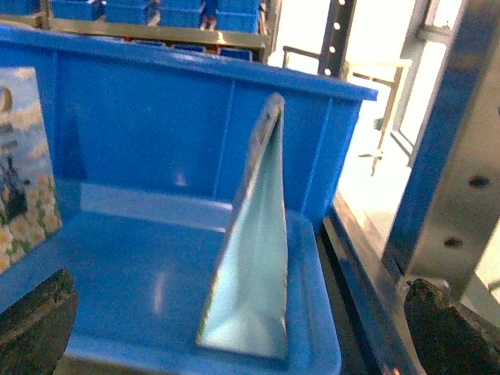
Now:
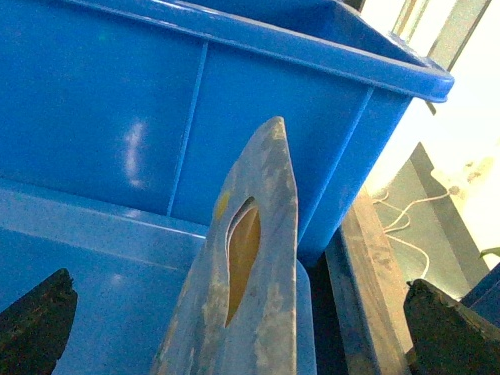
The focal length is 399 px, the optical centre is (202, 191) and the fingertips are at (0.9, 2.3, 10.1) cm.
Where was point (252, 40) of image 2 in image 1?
[259, 76]
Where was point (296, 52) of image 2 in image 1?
[285, 81]
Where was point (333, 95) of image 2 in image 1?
[310, 107]
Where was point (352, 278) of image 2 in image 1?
[344, 235]
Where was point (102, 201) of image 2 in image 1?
[170, 191]
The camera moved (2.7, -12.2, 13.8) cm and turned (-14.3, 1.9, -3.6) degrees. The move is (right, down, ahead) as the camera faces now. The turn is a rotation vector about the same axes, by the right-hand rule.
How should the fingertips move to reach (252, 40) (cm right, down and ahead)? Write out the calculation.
Match in image 1: (259, 76)
Lens distortion: small
With the camera's turn undone = (259, 76) rotated by (14.3, -1.9, 3.6) degrees = (262, -38)
Shift in y = -38 - 40 = -78 px
Pixels from centre = -38 - 191 = -229 px
Depth = (focal length · move down - pixels from centre · move ahead) / shift = (399 · (-12.2) - (-229) · 13.8) / (-78) = (-4867.8 - (-3160.2)) / (-78) = -1707.6 / (-78) = 21.9 cm
Right of the camera = (x - centre x) · depth / focal length = (252 - 202) · 21.9 / 399 = 2.7 cm
Down from the camera = (y - centre y) · depth / focal length = (40 - 191) · 21.9 / 399 = -8.3 cm
Offset = (right, down, depth) - fingertips = (2.7, -8.3, 21.9) - (0.9, 2.3, 10.1) = (1.8, -10.6, 11.8) cm
Between the fingers? no
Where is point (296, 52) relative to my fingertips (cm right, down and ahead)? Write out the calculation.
Match in image 1: (285, 81)
Lens distortion: small
With the camera's turn undone = (285, 81) rotated by (14.3, -1.9, 3.6) degrees = (290, -29)
Shift in y = -29 - 52 = -81 px
Pixels from centre = -29 - 191 = -220 px
Depth = (focal length · move down - pixels from centre · move ahead) / shift = (399 · (-12.2) - (-220) · 13.8) / (-81) = (-4867.8 - (-3036)) / (-81) = -1831.8 / (-81) = 22.6 cm
Right of the camera = (x - centre x) · depth / focal length = (296 - 202) · 22.6 / 399 = 5.3 cm
Down from the camera = (y - centre y) · depth / focal length = (52 - 191) · 22.6 / 399 = -7.9 cm
Offset = (right, down, depth) - fingertips = (5.3, -7.9, 22.6) - (0.9, 2.3, 10.1) = (4.4, -10.2, 12.5) cm
Between the fingers? no
